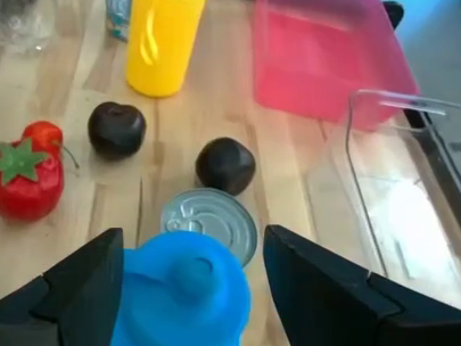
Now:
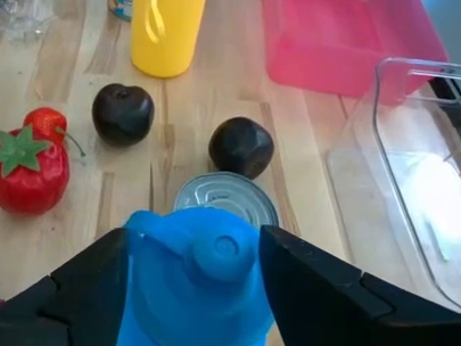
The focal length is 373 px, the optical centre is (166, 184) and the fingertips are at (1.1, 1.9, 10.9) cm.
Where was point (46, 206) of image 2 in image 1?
[41, 214]
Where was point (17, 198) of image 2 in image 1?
[15, 205]
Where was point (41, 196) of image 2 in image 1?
[37, 204]
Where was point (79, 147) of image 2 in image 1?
[73, 159]
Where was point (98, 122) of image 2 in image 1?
[93, 137]
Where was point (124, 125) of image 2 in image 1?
[117, 141]
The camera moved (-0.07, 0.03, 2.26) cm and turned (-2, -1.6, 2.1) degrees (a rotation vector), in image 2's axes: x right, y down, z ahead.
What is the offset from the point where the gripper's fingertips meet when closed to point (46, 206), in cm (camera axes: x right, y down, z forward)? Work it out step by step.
Same point in image 1: (41, 214)
Lens distortion: small
Corrected for the turn = (41, 214) rotated by (2, 1.6, -2.1) degrees = (54, 205)
Parallax in x = 54 - 46 = 8 px, too small to triangulate
Depth ≈ 28.4 cm
Right of the camera = (x - centre x) × depth / focal length = (46 - 166) × 28.4 / 373 = -9.1 cm
Down from the camera = (y - centre y) × depth / focal length = (206 - 184) × 28.4 / 373 = 1.7 cm
From the fingertips = (right, down, depth) - fingertips = (-9.1, 1.7, 28.4) - (1.1, 1.9, 10.9) = (-10.2, -0.2, 17.5) cm
Would the fingertips close on that exact spot? no
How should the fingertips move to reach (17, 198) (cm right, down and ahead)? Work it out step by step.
Same point in image 1: (15, 205)
Lens distortion: small
Corrected for the turn = (15, 205) rotated by (2, 1.6, -2.1) degrees = (28, 197)
Parallax in x = 28 - 17 = 11 px
Pixels from centre = 28 - 166 = -138 px
Depth = (focal length × move right - pixels from centre × move ahead) / parallax = (373 × (-0.07) - (-138) × 2.26) / 11 = (-26.11 - (-311.88)) / 11 = 285.77 / 11 = 26.0 cm
Right of the camera = (x - centre x) × depth / focal length = (17 - 166) × 26.0 / 373 = -10.4 cm
Down from the camera = (y - centre y) × depth / focal length = (198 - 184) × 26.0 / 373 = 1.0 cm
From the fingertips = (right, down, depth) - fingertips = (-10.4, 1.0, 26.0) - (1.1, 1.9, 10.9) = (-11.5, -0.9, 15.1) cm
Would the fingertips close on that exact spot? no
